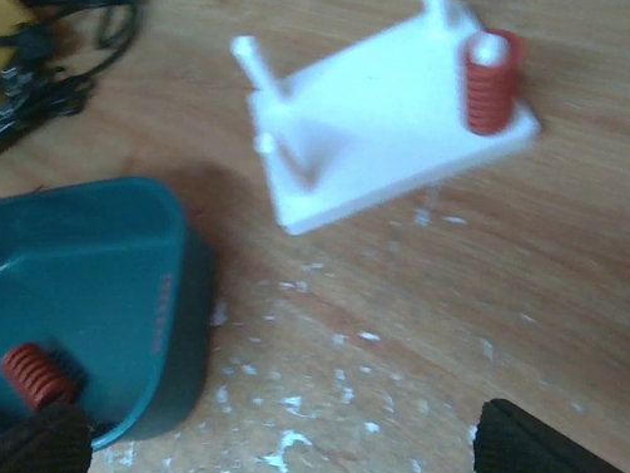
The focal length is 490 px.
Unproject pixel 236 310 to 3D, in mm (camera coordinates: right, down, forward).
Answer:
(-52, 48, 314)

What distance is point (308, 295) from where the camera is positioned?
30.3cm

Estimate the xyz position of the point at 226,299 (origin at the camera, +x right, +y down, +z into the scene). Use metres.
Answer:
(-0.059, 0.042, 0.320)

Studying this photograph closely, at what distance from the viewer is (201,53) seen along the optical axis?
0.429m

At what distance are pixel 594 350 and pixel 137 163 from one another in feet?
1.131

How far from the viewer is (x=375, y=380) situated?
270 mm

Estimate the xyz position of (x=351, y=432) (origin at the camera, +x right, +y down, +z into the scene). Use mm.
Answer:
(20, 106, 262)

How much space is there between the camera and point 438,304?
27.7cm

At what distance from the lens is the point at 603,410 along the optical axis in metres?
0.233

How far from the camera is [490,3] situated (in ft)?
1.153

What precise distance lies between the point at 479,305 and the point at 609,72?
162 millimetres

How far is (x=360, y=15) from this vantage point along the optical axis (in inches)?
15.22

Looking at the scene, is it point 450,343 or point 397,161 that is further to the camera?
point 397,161

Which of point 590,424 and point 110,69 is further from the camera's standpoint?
point 110,69

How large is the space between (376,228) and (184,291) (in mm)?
123

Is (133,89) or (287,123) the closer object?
(287,123)

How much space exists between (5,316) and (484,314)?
357 mm

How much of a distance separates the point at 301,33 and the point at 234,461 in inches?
12.64

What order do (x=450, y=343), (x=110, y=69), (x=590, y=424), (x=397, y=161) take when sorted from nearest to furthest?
(x=590, y=424) < (x=450, y=343) < (x=397, y=161) < (x=110, y=69)

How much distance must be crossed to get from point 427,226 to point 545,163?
0.246ft

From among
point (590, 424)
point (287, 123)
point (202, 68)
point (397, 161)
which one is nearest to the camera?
point (590, 424)

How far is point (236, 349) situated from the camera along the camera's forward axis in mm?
303

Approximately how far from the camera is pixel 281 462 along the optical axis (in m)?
0.266
